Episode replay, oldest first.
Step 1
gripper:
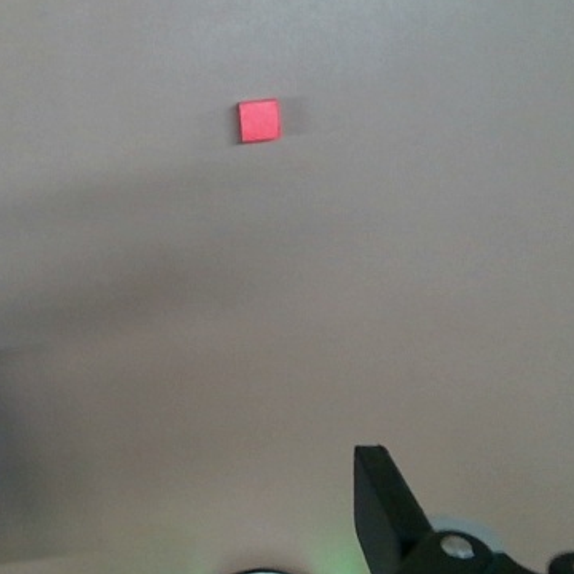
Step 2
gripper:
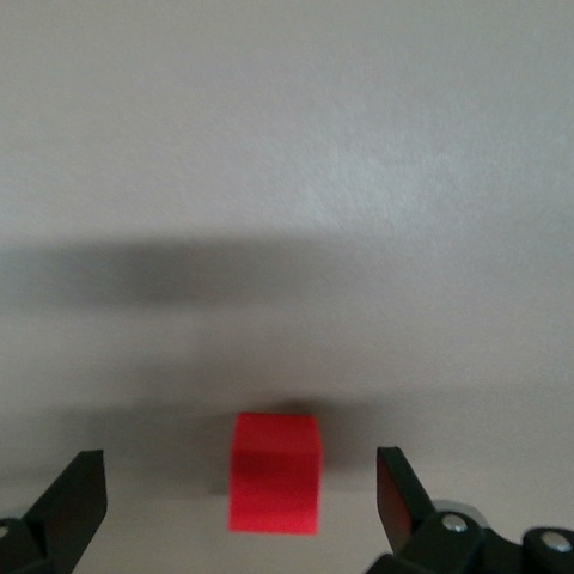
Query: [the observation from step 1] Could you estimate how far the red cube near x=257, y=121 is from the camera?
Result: Estimated at 56.1 cm.
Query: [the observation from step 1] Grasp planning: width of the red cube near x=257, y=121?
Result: About 4.0 cm, judging by the image.
